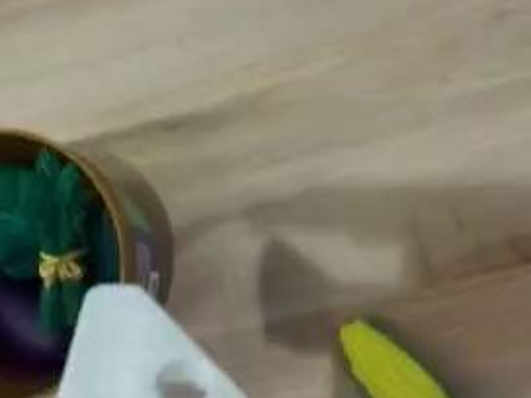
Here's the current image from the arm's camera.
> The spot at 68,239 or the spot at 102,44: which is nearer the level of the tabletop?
the spot at 102,44
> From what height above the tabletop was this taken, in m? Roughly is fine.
0.43 meters
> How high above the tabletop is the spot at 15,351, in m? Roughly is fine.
0.03 meters
